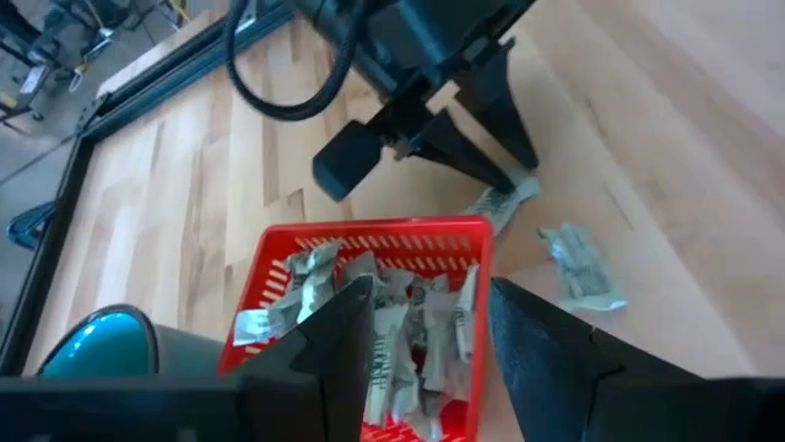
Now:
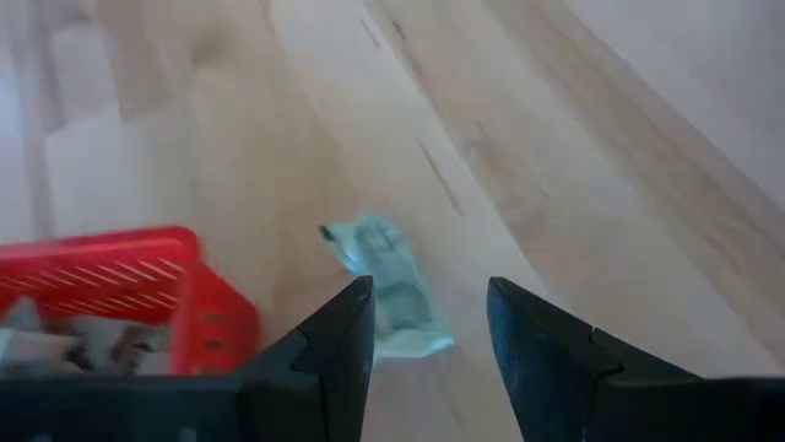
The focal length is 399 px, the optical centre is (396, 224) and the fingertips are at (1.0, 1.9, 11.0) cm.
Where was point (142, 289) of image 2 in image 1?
[449, 254]
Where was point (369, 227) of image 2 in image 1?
[568, 232]
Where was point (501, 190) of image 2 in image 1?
[664, 216]
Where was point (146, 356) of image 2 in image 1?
[427, 295]
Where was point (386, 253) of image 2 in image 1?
[579, 249]
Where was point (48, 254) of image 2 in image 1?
[391, 226]
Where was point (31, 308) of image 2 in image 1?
[371, 260]
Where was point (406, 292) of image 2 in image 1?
[591, 273]
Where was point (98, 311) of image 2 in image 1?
[416, 265]
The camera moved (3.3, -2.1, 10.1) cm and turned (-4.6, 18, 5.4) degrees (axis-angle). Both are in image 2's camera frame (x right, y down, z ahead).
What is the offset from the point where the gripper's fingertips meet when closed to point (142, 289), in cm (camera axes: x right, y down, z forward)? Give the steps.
In image 1: (449, 254)
Lens distortion: small
With the camera's turn undone = (449, 254) rotated by (4.6, -18, -5.4) degrees = (324, 223)
Disparity in x = 324 - 142 = 182 px
Pixels from centre = 324 - 396 = -72 px
Depth = (focal length * move right - pixels from centre * move ahead) / disparity = (399 * 3.3 - (-72) * 10.1) / 182 = (1316.7 - (-727.2)) / 182 = 2043.9 / 182 = 11.2 cm
Right of the camera = (x - centre x) * depth / focal length = (142 - 396) * 11.2 / 399 = -7.1 cm
Down from the camera = (y - centre y) * depth / focal length = (289 - 224) * 11.2 / 399 = 1.8 cm
From the fingertips = (right, down, depth) - fingertips = (-7.1, 1.8, 11.2) - (1.0, 1.9, 11.0) = (-8.1, -0.1, 0.2) cm
Is that point where the fingertips would close? no
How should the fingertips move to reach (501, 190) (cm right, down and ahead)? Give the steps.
In image 1: (664, 216)
Lens distortion: small
With the camera's turn undone = (664, 216) rotated by (4.6, -18, -5.4) degrees = (508, 170)
Disparity in y = 170 - 190 = -20 px
Pixels from centre = 170 - 224 = -54 px
Depth = (focal length * move down - pixels from centre * move ahead) / disparity = (399 * (-2.1) - (-54) * 10.1) / (-20) = (-837.9 - (-545.4)) / (-20) = -292.5 / (-20) = 14.6 cm
Right of the camera = (x - centre x) * depth / focal length = (501 - 396) * 14.6 / 399 = 3.8 cm
Down from the camera = (y - centre y) * depth / focal length = (190 - 224) * 14.6 / 399 = -1.2 cm
From the fingertips = (right, down, depth) - fingertips = (3.8, -1.2, 14.6) - (1.0, 1.9, 11.0) = (2.8, -3.1, 3.6) cm
Is that point where the fingertips would close? no
